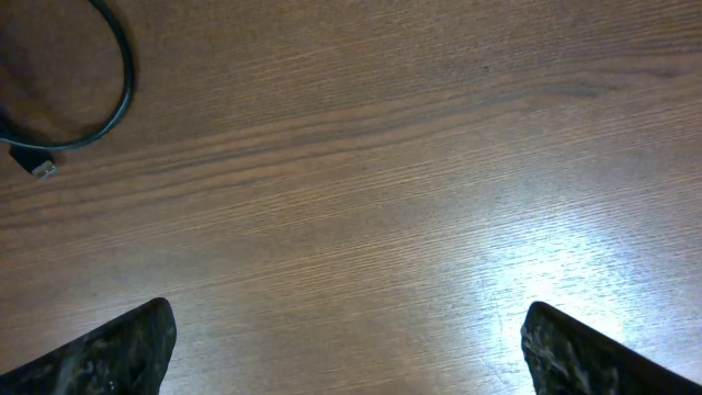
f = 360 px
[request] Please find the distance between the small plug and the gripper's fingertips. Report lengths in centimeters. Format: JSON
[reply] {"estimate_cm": 27.0}
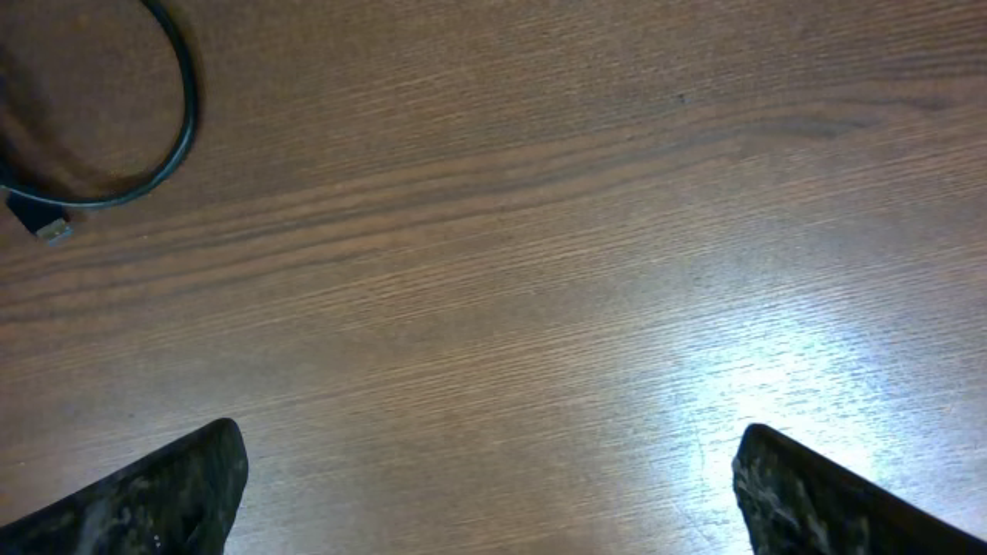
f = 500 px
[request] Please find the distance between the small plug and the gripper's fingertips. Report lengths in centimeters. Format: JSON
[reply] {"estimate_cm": 27.2}
